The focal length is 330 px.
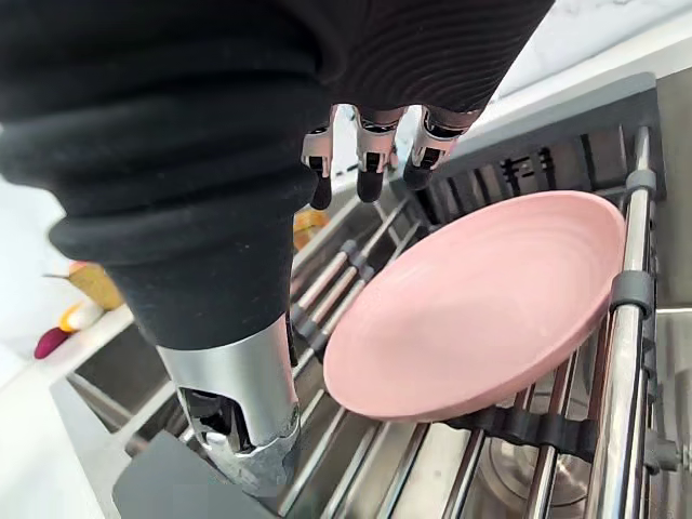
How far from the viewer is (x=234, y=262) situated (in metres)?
0.054

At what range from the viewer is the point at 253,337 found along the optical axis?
0.063 m

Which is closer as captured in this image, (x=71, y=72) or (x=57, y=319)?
(x=71, y=72)

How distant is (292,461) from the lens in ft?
0.266

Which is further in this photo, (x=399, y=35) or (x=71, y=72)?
(x=399, y=35)

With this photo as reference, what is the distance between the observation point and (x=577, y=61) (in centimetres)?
33.1

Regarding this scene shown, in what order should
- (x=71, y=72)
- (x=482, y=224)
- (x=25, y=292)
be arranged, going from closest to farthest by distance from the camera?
(x=71, y=72) < (x=482, y=224) < (x=25, y=292)

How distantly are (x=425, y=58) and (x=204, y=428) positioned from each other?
91mm

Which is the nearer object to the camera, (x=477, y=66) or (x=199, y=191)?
(x=199, y=191)

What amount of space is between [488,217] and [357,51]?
0.251m

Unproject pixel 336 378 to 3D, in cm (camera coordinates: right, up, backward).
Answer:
(-0.1, -8.0, -24.3)

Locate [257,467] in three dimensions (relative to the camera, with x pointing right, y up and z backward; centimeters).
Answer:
(-1.9, -4.5, -7.5)

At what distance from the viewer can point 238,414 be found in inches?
2.68

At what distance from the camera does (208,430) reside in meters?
0.069

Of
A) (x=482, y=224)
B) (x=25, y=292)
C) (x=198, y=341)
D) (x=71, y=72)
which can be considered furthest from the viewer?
(x=25, y=292)

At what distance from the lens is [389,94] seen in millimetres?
80

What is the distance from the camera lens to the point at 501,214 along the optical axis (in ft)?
0.893

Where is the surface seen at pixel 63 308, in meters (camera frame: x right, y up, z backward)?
(-0.696, -0.094, -0.824)

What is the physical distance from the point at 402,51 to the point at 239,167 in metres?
0.044

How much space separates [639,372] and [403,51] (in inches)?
4.32

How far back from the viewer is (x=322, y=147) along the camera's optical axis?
0.141m

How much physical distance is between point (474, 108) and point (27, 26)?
0.314ft

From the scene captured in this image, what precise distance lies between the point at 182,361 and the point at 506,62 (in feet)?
0.308
